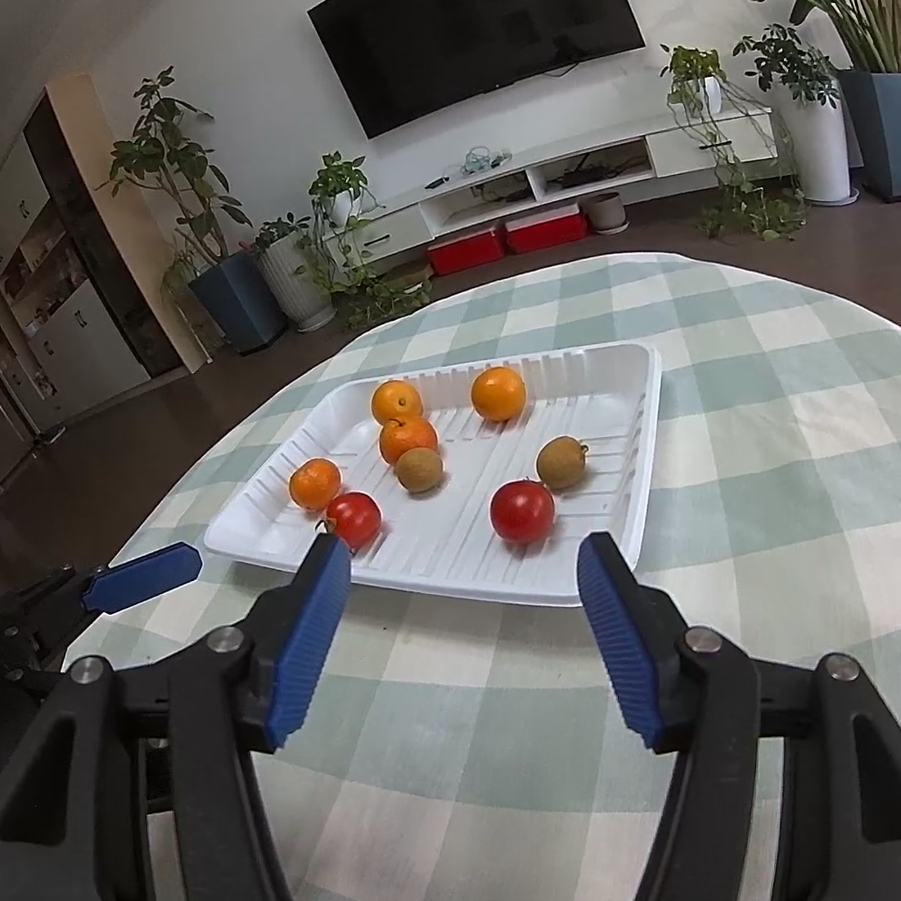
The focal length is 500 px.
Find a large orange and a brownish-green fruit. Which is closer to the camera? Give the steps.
Large orange: pixel (498, 392), depth ≈ 32.6 cm
Brownish-green fruit: pixel (562, 462), depth ≈ 25.2 cm
Compare the depths: 25.2 < 32.6
Closer: brownish-green fruit
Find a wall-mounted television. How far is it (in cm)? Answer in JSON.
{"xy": [507, 1], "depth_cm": 148.0}
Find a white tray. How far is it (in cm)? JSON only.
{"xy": [434, 543], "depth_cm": 26.6}
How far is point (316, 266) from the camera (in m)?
2.286
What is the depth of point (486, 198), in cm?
220.3
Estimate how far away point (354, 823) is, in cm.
14.6
